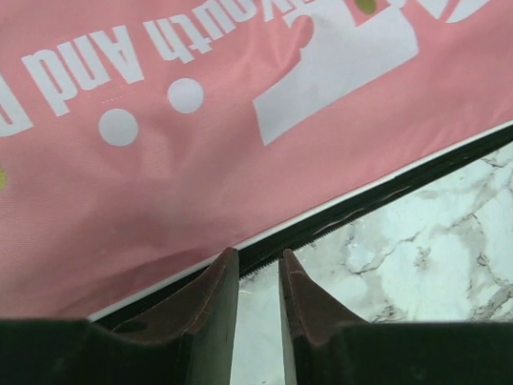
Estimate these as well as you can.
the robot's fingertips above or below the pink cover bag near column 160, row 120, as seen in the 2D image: below
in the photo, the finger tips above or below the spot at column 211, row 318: above
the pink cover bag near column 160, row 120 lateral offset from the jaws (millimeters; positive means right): -34
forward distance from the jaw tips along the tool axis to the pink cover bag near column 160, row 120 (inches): 1.1
